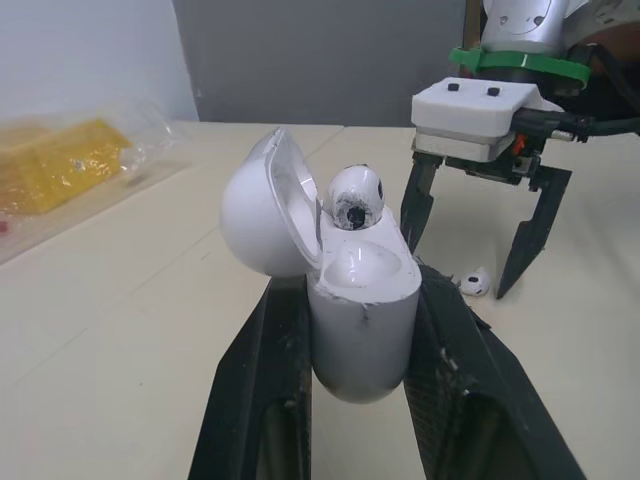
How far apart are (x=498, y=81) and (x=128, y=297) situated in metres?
0.280

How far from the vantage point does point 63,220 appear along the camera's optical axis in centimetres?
42.0

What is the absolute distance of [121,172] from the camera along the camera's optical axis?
0.524m

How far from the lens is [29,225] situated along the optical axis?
0.415 meters

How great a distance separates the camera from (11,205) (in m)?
0.428

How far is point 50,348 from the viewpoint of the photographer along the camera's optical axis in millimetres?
246

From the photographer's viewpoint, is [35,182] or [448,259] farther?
[35,182]

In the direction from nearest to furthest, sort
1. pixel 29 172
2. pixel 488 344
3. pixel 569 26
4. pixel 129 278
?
pixel 488 344 < pixel 569 26 < pixel 129 278 < pixel 29 172

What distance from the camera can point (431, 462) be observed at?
0.215 feet

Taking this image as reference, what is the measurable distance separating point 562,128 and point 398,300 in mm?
165

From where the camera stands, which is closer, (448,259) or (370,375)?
(370,375)

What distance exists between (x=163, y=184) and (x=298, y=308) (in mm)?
468

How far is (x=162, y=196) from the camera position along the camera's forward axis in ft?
1.501

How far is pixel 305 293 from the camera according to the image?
71 millimetres

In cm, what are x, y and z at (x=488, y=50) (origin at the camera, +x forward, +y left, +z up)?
(22.1, -9.5, 10.8)

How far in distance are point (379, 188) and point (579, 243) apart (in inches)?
10.79

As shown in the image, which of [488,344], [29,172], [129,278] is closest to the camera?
[488,344]

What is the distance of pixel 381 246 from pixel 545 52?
20.3cm

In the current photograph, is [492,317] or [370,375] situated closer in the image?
[370,375]

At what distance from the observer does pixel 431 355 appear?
0.064 metres

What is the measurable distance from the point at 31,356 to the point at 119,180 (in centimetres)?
31.8

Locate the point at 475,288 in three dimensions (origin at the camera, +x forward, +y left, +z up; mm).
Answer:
(245, -97, -30)

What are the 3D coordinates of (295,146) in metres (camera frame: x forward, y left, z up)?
(0.085, 0.006, 0.020)
